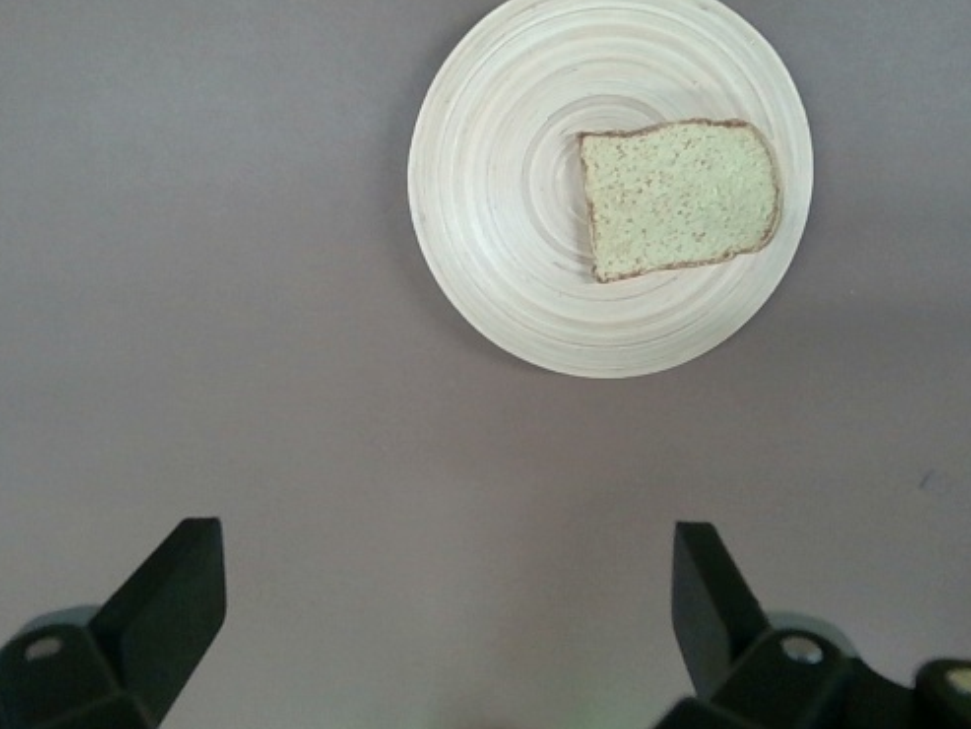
**Question:** Not the length, the width: how wide is the bread at (680,192)? Give it in m.
**Answer:** 0.142 m

**Question:** how far is it the plate at (589,52) to the bread at (680,192)
Give it in m.
**Answer:** 0.125 m

